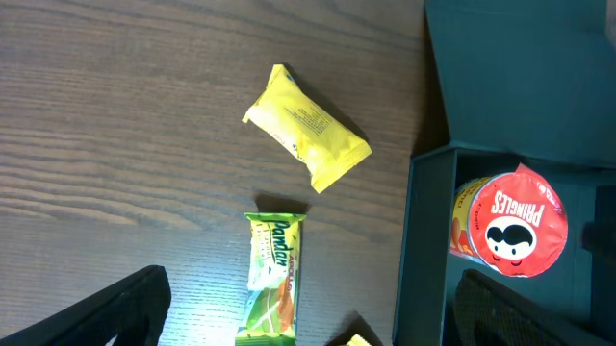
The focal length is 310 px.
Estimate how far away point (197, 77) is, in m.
0.306
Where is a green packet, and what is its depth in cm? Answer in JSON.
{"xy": [268, 326], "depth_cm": 27.0}
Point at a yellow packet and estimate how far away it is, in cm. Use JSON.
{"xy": [285, 113], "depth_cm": 27.6}
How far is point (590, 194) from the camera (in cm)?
32.1
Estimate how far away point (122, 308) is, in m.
0.073
